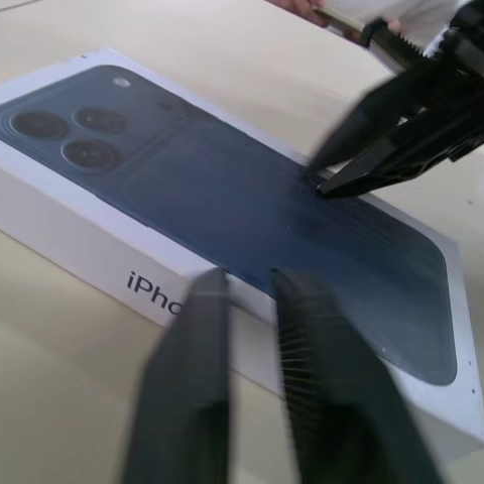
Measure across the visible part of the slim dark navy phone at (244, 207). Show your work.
Actual size ~ 16.3 cm
Edge pixels: (38, 90), (451, 324)
Apparent size = sqrt((451 - 38)**2 + (324 - 90)**2) = 475 px
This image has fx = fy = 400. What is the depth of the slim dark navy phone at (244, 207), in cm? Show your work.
Distance = focal length * actual size / apparent size = 400 * 16.3 / 475 = 13.7 cm
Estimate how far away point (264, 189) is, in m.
0.147
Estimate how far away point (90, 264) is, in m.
0.117
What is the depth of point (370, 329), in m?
0.114
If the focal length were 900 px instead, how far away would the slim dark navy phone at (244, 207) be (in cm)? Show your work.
Distance = focal length * actual size / apparent size = 900 * 16.3 / 475 = 30.9 cm
